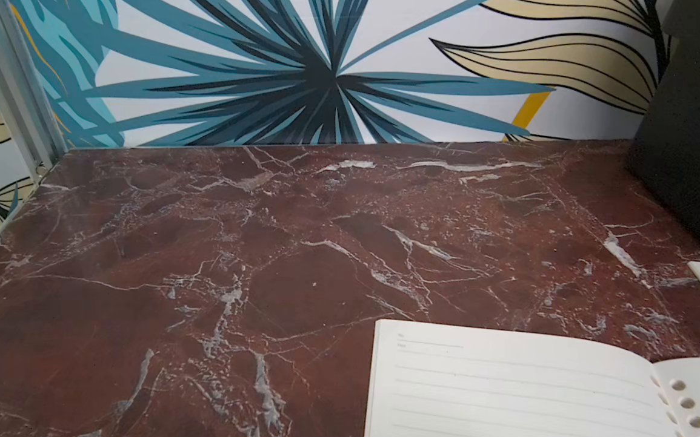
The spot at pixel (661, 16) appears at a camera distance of 43.5 centimeters.
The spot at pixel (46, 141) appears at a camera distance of 40.0 centimeters.
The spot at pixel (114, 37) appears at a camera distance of 37.9 centimeters.
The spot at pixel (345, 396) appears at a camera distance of 21.1 centimeters.
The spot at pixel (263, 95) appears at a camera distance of 42.6 centimeters.
